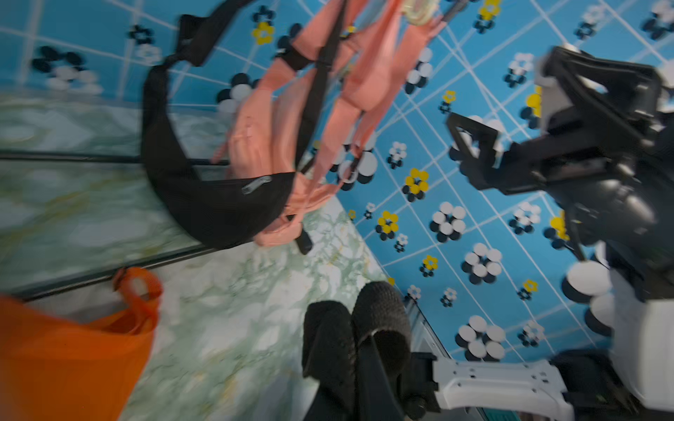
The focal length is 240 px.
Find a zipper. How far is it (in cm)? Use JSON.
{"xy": [263, 180], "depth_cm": 32.2}
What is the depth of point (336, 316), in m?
0.085
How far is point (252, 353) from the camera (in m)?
0.393
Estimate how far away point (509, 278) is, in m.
0.648
